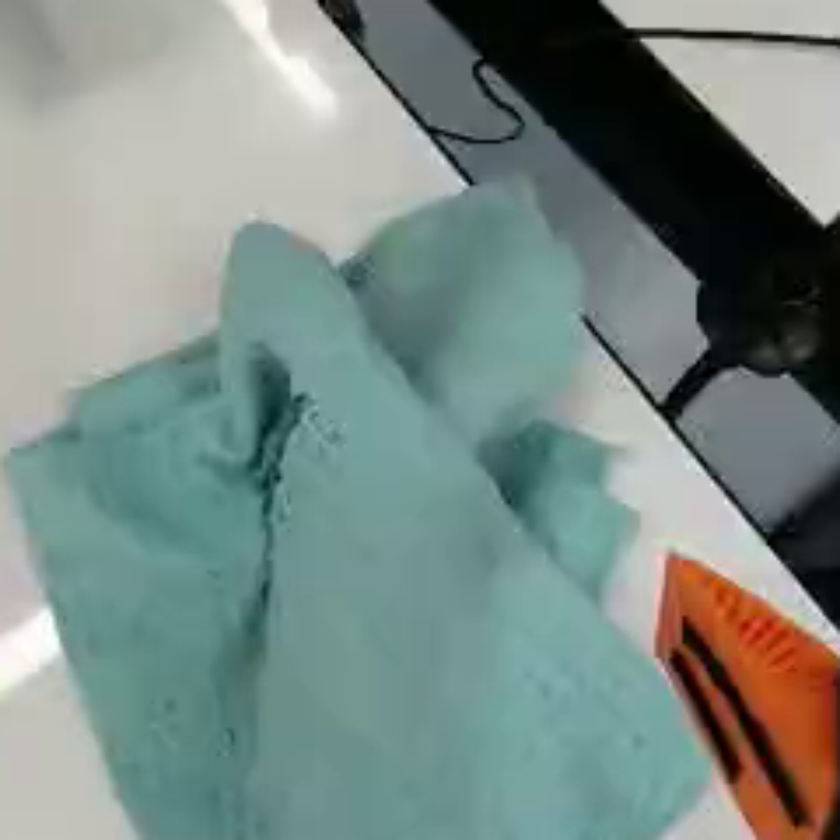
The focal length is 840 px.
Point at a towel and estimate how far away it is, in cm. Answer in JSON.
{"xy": [327, 547], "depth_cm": 21.9}
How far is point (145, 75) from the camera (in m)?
0.328
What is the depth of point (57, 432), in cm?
28.3
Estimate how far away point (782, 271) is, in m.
0.296
